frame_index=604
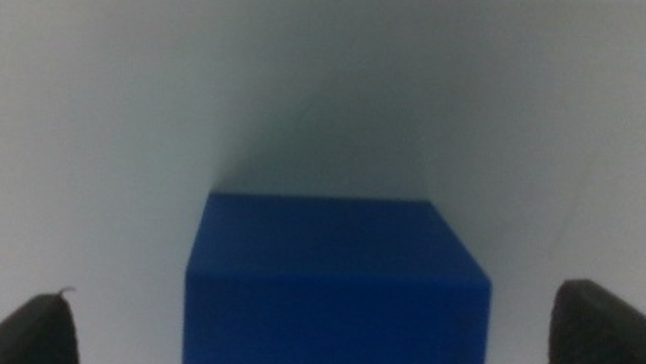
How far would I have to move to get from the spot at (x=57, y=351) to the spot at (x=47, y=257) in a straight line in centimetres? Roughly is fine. 7 cm
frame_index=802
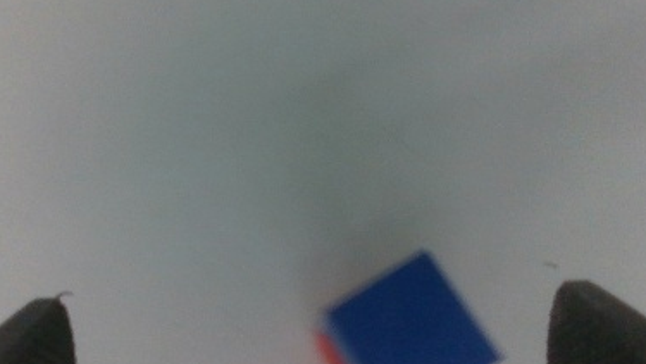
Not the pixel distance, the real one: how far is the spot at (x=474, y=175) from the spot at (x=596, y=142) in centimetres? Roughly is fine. 8 cm
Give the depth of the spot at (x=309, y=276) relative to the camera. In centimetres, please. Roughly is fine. 45 cm
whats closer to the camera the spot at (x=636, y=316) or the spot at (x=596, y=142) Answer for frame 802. the spot at (x=636, y=316)
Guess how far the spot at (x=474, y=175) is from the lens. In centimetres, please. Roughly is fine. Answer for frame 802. 48 cm
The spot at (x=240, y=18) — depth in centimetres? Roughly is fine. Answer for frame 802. 50 cm
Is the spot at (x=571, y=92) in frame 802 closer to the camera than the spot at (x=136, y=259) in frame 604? no
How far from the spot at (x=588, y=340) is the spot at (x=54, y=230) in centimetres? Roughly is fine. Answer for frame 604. 12 cm
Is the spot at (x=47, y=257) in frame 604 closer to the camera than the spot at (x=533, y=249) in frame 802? yes
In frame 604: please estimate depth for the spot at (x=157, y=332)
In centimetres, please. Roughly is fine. 18 cm
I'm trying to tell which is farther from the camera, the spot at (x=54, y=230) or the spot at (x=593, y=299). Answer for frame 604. the spot at (x=54, y=230)
